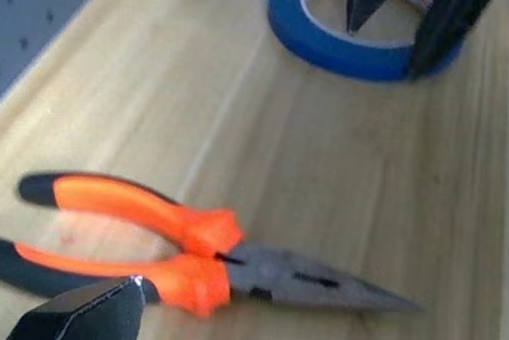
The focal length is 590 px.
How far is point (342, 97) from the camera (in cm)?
29.5
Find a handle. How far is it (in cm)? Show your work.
Location: (207, 233)
Edges: (24, 177), (241, 241)
Size in the image = √((241 − 24)² + (241 − 177)²) = 226 px
Actual size ≈ 9.0 cm
Distance = focal length × actual size ÷ size in the image = 590 × 9.0 ÷ 226 = 23.5 cm
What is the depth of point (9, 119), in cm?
26.2
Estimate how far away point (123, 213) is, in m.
0.23
